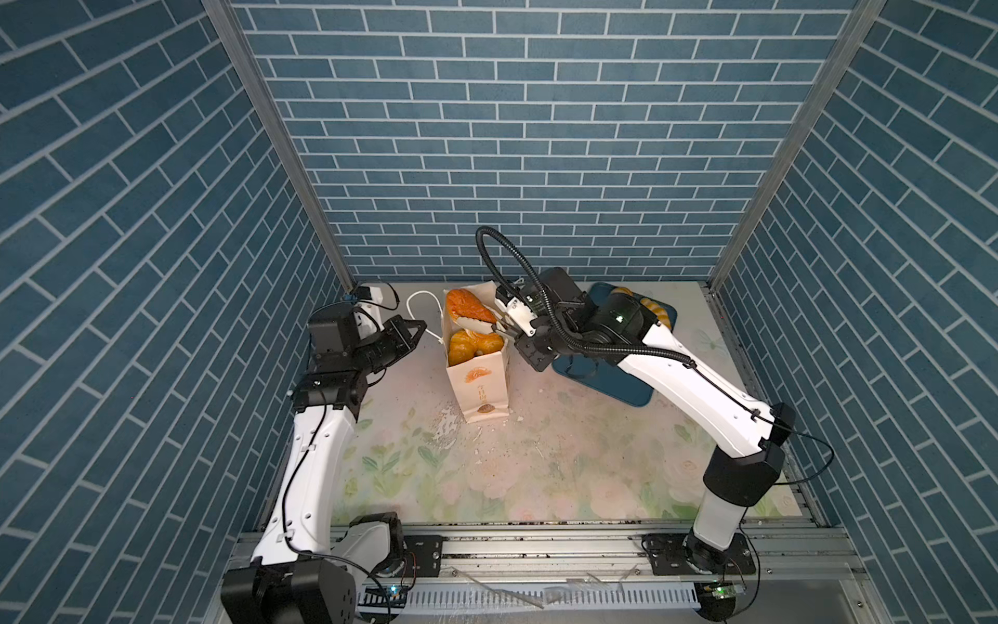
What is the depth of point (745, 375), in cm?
105.9
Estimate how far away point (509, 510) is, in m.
0.81
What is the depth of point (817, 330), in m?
0.85
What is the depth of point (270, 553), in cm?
38.8
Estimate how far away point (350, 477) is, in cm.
85.6
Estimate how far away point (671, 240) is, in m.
1.16
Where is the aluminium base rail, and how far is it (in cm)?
(452, 574), 73.5 cm
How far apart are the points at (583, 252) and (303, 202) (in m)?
0.80
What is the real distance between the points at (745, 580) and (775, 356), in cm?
53.6
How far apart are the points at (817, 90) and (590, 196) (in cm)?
52.3
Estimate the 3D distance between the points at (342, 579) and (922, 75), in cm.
112.8
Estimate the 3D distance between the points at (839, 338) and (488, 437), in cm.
78.7
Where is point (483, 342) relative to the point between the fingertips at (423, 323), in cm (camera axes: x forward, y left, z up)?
13.8, -10.7, -4.6
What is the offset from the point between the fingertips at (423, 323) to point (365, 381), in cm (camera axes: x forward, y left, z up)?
-17.7, 4.4, -8.6
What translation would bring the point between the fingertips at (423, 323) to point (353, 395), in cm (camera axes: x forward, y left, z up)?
-22.2, 4.3, -9.7
